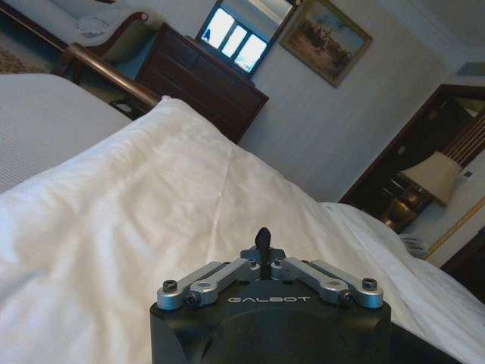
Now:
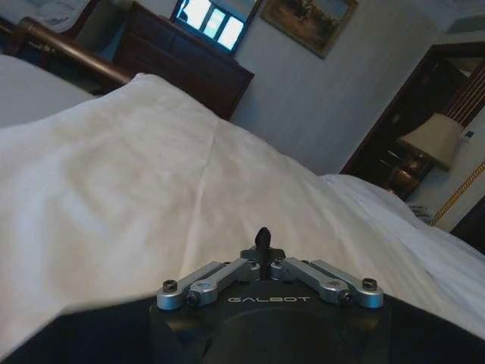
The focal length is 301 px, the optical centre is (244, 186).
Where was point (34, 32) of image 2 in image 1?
[79, 55]
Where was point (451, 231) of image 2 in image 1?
[441, 266]
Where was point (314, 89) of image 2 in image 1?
[324, 115]
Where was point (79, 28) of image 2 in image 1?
[111, 43]
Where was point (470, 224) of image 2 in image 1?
[460, 261]
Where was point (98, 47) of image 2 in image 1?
[125, 59]
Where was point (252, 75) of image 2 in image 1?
[267, 98]
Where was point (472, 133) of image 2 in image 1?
[470, 173]
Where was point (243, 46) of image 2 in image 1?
[261, 70]
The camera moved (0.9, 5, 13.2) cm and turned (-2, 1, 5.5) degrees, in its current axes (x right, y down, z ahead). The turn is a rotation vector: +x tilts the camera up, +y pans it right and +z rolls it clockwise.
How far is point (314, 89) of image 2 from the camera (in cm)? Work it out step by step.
Match in image 1: (324, 115)
Lens distortion: small
With the camera's turn undone = (324, 115) rotated by (2, -1, -5.5) degrees = (311, 97)
Shift in y = 97 - 89 = 8 px, too small to triangulate
Depth by eye ~ 330.7 cm
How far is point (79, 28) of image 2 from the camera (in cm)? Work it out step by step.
Match in image 1: (111, 43)
Lens distortion: small
With the camera's turn undone = (111, 43) rotated by (2, -1, -5.5) degrees = (88, 43)
Shift in y = 43 - 28 = 15 px
Pixels from centre = 43 - 186 = -143 px
Depth = (focal length * move down - pixels from centre * move ahead) / shift = (301 * 5 - (-143) * 13.2) / 15 = (1505 - (-1887.6)) / 15 = 3392.6 / 15 = 226.2 cm
